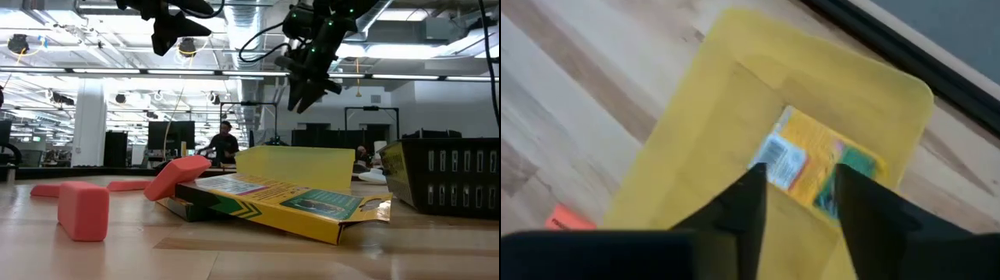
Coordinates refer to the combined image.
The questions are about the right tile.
What's the distance to the card box at column 811, row 171 from the camera position? Tell me briefly.
About 25.6 cm from the camera.
In which direction and by how much should the end effector translate sideways to align with the card box at column 811, row 171? Tell me briefly.
2.2 cm to the right, more or less.
